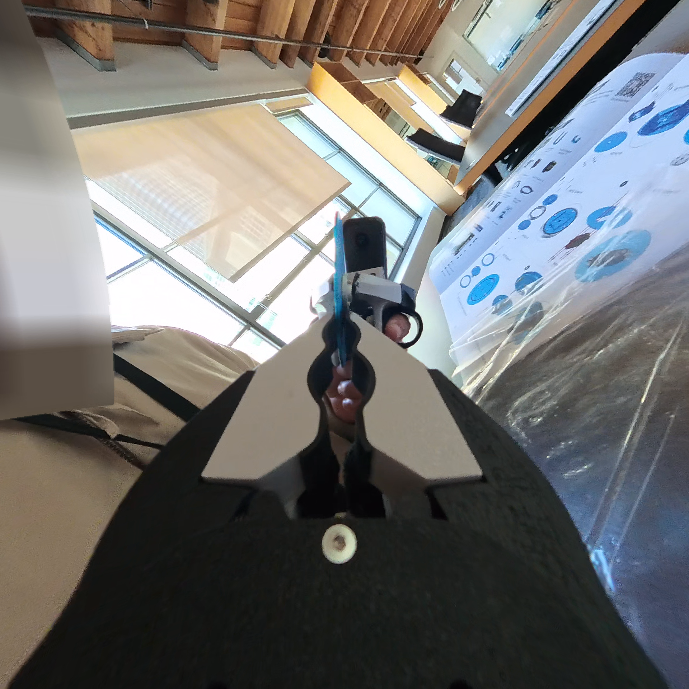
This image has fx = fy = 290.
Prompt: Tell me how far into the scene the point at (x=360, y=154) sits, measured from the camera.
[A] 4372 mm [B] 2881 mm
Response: A

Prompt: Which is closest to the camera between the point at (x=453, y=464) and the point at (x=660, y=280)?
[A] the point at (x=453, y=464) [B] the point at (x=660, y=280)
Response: A

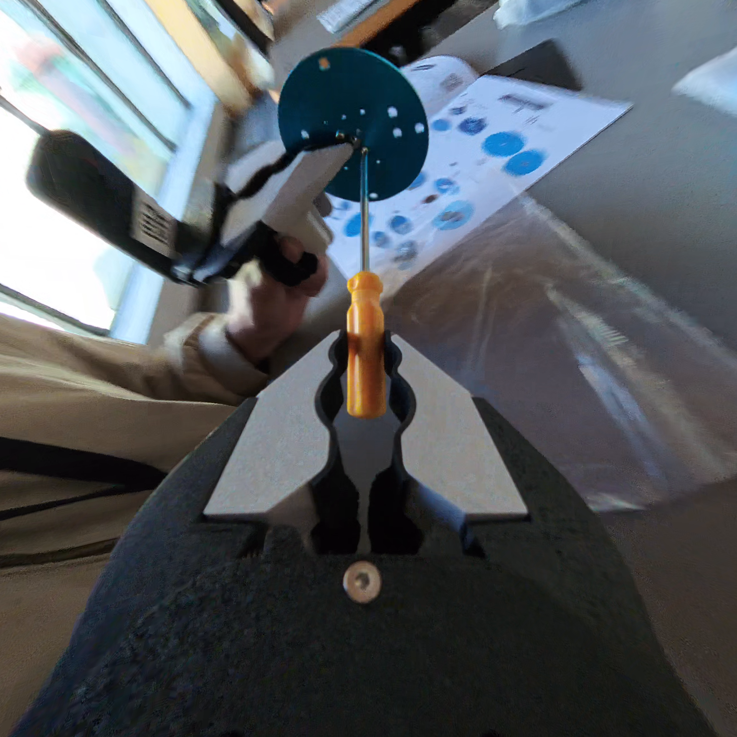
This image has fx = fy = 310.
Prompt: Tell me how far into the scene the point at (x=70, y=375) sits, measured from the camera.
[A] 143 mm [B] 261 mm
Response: B

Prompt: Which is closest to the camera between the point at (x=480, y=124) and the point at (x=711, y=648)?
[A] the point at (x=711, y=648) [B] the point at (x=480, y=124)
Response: A

